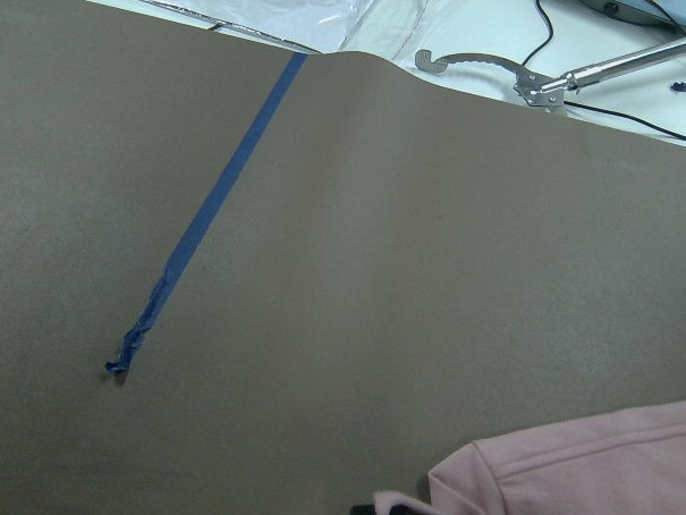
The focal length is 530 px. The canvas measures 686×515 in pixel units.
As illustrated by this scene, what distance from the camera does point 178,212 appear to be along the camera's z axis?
0.281m

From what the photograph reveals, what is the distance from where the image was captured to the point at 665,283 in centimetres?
28.0

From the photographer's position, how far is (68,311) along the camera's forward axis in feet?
0.795

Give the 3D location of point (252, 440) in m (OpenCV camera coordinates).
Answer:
(-0.037, 0.075, 0.216)

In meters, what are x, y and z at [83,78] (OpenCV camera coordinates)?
(-0.167, -0.115, 0.337)

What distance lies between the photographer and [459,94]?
35.8cm

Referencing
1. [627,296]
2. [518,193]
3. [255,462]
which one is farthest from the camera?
[518,193]

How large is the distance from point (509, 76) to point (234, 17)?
11.89 inches

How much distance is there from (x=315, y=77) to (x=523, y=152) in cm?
14.5

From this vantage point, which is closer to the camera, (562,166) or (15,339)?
(15,339)

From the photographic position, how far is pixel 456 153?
1.066ft

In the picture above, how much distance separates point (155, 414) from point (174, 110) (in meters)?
0.192

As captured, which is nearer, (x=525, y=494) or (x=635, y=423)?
(x=525, y=494)

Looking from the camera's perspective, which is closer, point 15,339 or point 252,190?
point 15,339

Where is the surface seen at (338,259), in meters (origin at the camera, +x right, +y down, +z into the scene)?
(-0.002, 0.001, 0.272)

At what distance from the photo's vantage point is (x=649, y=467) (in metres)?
0.222

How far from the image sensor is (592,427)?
23.1 centimetres

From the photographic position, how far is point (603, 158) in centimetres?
33.4

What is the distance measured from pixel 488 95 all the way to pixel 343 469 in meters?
0.426

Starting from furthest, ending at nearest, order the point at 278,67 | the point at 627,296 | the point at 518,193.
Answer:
the point at 278,67 → the point at 518,193 → the point at 627,296

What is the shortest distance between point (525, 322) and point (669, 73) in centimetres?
47.7

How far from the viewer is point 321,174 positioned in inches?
12.04

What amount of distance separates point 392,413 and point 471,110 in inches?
8.45
